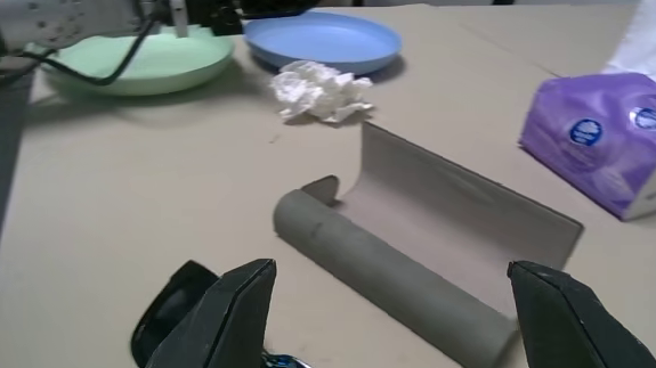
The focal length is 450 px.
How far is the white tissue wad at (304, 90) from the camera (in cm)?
41.0
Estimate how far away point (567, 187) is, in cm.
36.4
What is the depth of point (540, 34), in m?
0.732
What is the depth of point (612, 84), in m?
0.343
